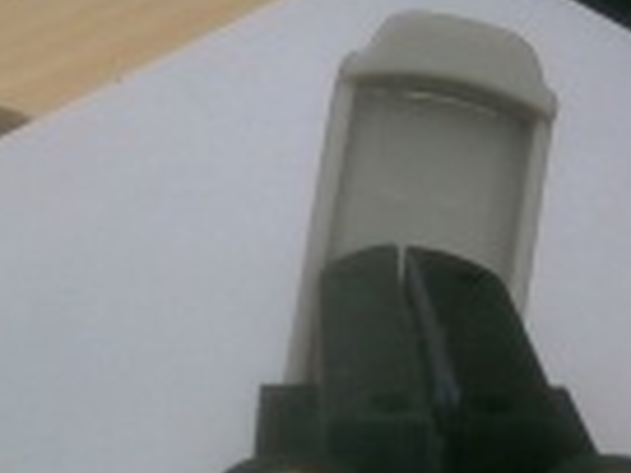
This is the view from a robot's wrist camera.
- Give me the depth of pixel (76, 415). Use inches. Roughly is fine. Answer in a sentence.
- In camera coordinates, pixel (76, 415) has a depth of 10 inches.
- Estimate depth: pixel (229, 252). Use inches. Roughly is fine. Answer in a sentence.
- Pixel (229, 252) lies at roughly 12 inches from the camera.
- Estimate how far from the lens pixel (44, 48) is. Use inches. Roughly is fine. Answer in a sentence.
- In camera coordinates, pixel (44, 48) has a depth of 16 inches.
